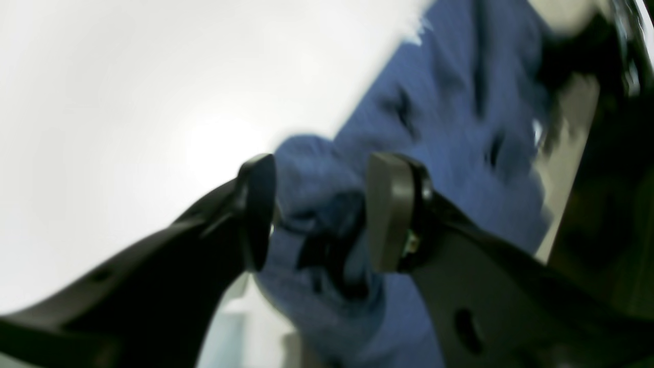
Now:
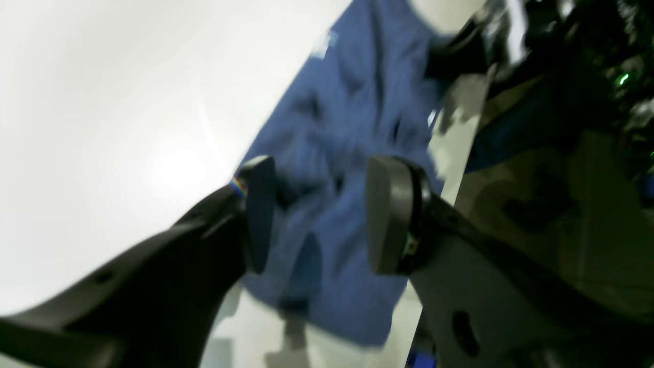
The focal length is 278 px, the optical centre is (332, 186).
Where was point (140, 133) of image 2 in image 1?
[195, 145]
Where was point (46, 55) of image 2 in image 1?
[102, 45]
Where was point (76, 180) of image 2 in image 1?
[116, 195]
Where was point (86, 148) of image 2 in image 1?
[132, 158]
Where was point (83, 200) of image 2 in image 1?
[121, 220]
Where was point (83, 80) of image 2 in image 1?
[139, 77]
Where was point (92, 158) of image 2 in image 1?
[138, 170]
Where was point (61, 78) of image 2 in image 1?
[115, 73]
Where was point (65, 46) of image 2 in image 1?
[124, 36]
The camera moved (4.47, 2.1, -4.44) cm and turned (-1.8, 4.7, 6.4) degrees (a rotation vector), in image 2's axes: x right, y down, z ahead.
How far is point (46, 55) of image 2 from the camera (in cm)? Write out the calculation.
Same point in image 1: (102, 45)
Lens distortion: too large to triangulate
Depth by eye ≈ 21.0 cm
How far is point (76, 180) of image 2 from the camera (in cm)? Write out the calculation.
Same point in image 1: (116, 195)
Lens distortion: small
Corrected for the turn = (116, 195) rotated by (1.8, -4.7, -6.4) degrees = (79, 214)
Disparity in y = 214 - 180 = 34 px
Pixels from centre = 214 - 186 = 28 px
Depth = (focal length × move down - pixels from centre × move ahead) / disparity = (278 × 2.1 - 28 × (-4.44)) / 34 = (583.8 - (-124.32)) / 34 = 708.12 / 34 = 20.8 cm
